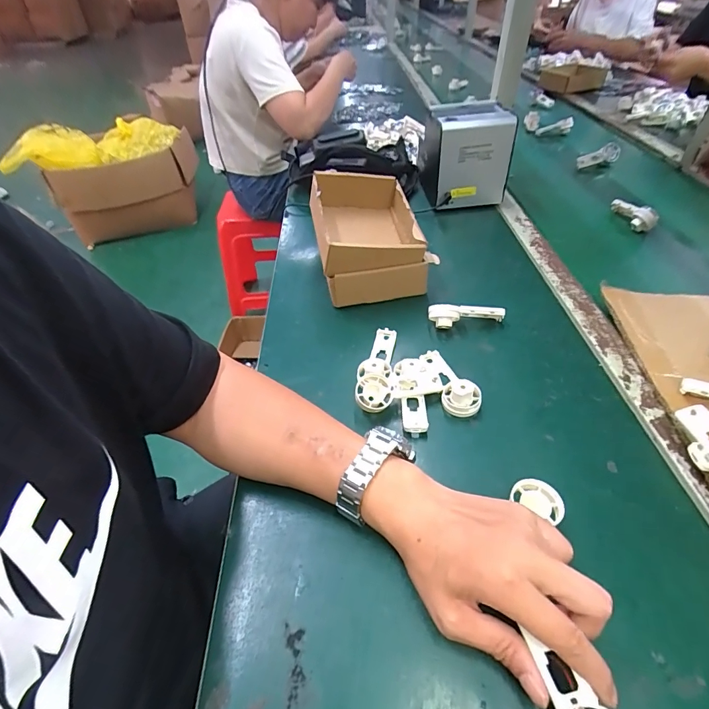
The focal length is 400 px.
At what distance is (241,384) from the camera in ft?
1.246

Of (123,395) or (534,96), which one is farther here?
(534,96)

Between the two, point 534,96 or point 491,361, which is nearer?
point 491,361

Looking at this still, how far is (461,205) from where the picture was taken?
73.5cm

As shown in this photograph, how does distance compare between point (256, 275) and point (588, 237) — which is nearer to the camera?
point (588, 237)

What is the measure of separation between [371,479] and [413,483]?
0.034 m

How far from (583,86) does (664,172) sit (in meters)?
0.739

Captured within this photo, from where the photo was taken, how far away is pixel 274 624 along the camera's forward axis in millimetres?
298

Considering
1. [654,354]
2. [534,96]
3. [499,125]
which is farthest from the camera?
[534,96]

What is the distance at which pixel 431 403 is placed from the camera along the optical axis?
0.429 m

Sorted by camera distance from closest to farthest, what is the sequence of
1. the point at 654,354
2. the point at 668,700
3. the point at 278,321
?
the point at 668,700
the point at 654,354
the point at 278,321

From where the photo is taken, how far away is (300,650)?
286 millimetres

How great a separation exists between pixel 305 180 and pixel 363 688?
78.2 centimetres

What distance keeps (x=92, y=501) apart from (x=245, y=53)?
110.0 centimetres

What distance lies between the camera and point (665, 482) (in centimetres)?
34.8

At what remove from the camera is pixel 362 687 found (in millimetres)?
270

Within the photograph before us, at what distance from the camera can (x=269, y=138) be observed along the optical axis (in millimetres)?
1172

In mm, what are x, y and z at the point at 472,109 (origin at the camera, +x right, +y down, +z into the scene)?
(206, -427, 696)

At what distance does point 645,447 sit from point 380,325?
31.4 centimetres

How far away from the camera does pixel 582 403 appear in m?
0.420

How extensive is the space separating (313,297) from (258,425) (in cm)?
28.0

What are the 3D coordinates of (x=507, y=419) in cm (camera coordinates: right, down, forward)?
(15.9, 6.8, 41.5)

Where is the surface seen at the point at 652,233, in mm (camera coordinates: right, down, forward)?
(494, -201, 663)
